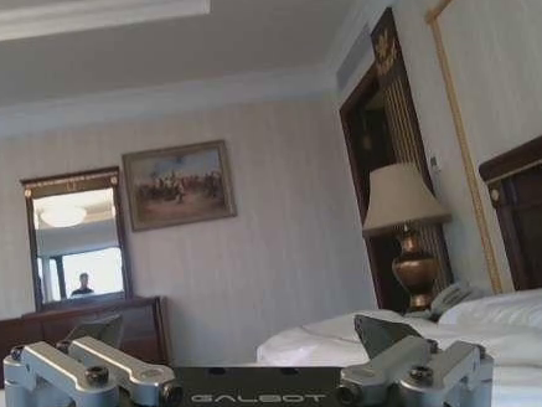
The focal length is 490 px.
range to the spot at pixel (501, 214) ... 1.99 metres
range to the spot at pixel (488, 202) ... 2.17 metres
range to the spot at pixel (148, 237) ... 3.53 metres
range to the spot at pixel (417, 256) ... 2.41 metres
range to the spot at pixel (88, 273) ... 3.40 metres
